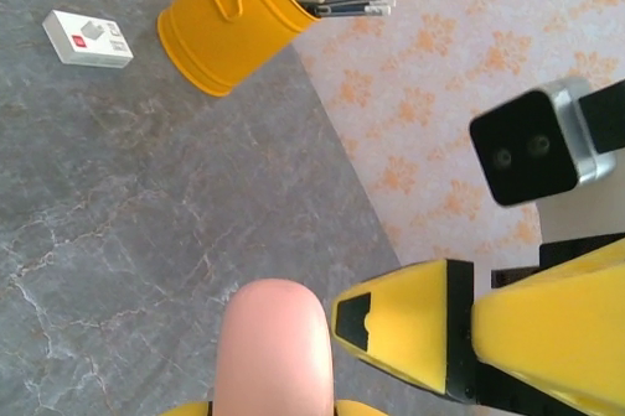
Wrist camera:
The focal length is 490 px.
How long is the small white box in reality?
~5.7cm
